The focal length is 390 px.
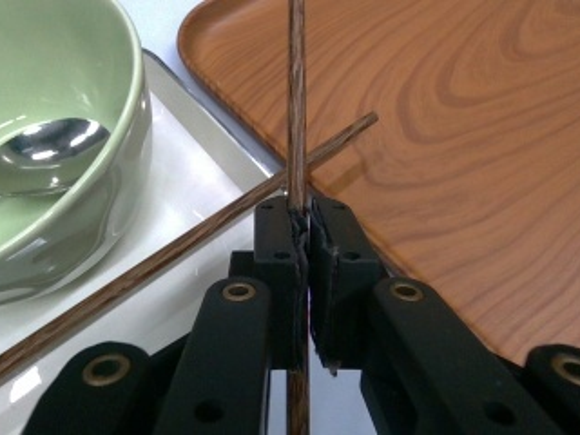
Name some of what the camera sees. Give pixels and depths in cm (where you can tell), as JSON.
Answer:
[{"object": "wooden tray", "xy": [493, 164], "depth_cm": 16.7}, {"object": "brown wooden chopstick", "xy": [296, 89]}]

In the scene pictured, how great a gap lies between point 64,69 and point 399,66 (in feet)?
0.489

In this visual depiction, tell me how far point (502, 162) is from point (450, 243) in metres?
0.046

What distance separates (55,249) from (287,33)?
15.7 centimetres

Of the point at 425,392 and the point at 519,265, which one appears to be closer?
the point at 425,392

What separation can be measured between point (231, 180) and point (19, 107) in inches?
3.75

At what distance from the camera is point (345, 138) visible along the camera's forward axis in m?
0.149

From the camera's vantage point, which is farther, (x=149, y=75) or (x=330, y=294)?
(x=149, y=75)

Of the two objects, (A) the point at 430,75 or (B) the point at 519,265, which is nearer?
(B) the point at 519,265

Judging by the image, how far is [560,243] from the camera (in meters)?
0.154

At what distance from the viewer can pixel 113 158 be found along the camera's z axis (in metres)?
0.095

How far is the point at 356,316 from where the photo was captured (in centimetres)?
8.1

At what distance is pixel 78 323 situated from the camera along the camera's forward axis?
11.9cm

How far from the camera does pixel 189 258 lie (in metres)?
0.149

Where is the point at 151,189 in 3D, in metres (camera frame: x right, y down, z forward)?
(-0.059, -0.012, 0.162)

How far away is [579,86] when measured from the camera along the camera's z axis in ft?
0.613

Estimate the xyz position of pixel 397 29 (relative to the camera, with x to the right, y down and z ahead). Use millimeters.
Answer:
(54, -95, 202)

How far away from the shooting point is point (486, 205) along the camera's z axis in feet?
0.523
